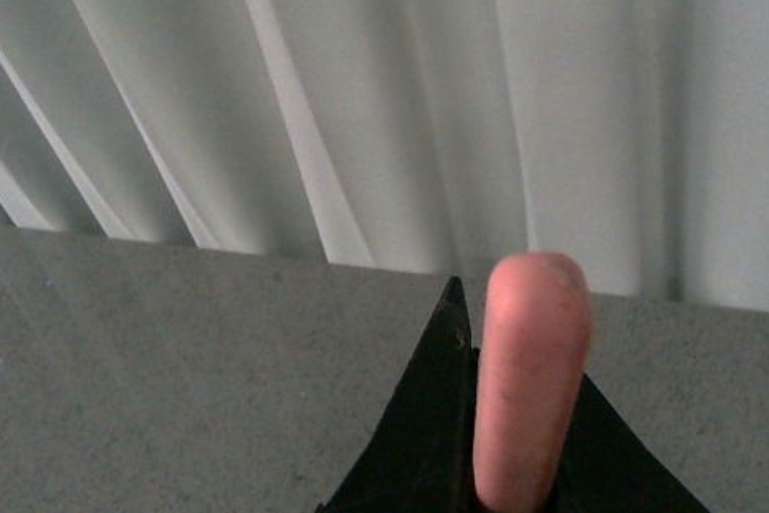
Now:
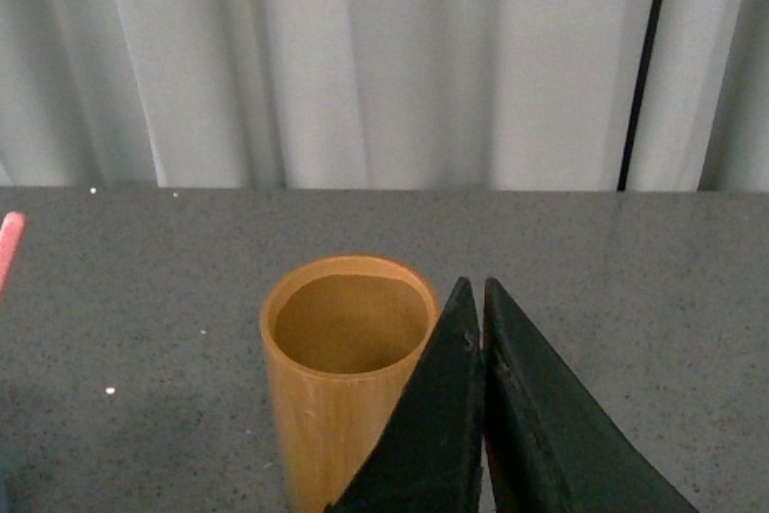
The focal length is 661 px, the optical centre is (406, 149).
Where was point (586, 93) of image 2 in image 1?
out of view
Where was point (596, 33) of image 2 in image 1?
out of view
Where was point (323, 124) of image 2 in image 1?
out of view
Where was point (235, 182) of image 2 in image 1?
[631, 284]
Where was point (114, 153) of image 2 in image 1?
[479, 231]
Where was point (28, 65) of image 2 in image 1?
[401, 150]
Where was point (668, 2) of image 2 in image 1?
out of view
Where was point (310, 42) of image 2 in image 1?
out of view
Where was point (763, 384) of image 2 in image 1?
out of view
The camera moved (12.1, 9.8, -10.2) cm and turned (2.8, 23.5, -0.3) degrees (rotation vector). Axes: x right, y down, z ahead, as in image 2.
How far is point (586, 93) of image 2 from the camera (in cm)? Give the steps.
Match in image 1: out of view, so can't triangulate
Estimated depth ≈ 56.0 cm
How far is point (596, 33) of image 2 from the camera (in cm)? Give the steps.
Match in image 1: out of view, so can't triangulate
Estimated depth ≈ 52.9 cm
